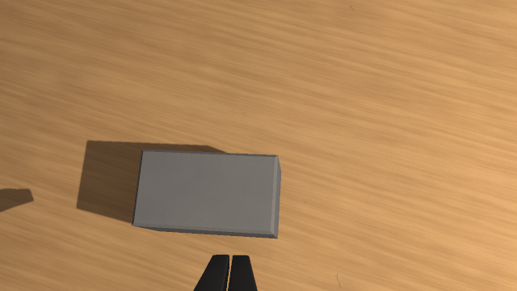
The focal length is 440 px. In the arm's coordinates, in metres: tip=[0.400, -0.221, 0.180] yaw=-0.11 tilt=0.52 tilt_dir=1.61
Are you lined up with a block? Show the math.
Block: pixel (208, 193)
Going straight down, the gripper lands at: (262, 260)
Gap right in the image ≈ -0.024 m
Gap up in the image ≈ 0.032 m
Image right, in the arm's axes = (cos(yaw), sin(yaw)) = (cos(-0.11), sin(-0.11)) = (0.994, -0.110)
Image up, in the arm's axes = (-sin(yaw), cos(yaw)) = (0.110, 0.994)
Move = gap right · image right + gap up · image up = -0.024 · (0.994, -0.110) + 0.032 · (0.110, 0.994) = (-0.020, 0.034) m
New position = tip + move = (0.400, -0.221) + (-0.020, 0.034) = (0.380, -0.187) m
Length of the move = √((-0.020)² + 0.034²) = 0.039 m
Lined up (within 0.02 m)? 0.039 ≥ 0.02, so no
